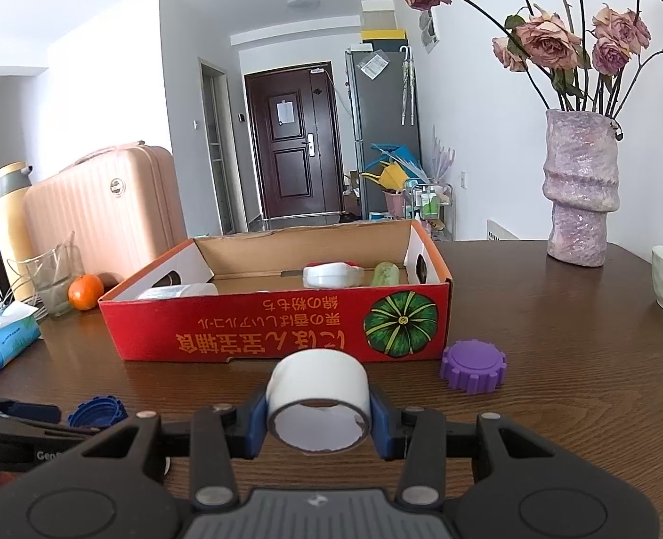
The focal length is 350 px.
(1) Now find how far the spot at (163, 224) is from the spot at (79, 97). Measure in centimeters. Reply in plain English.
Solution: Somewhere around 307cm.
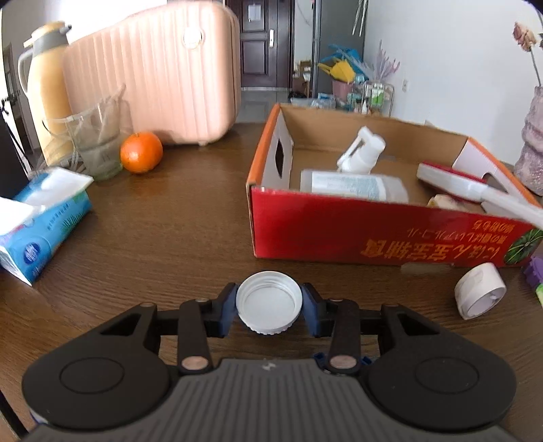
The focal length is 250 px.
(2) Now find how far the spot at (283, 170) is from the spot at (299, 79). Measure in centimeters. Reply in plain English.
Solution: Somewhere around 405cm.
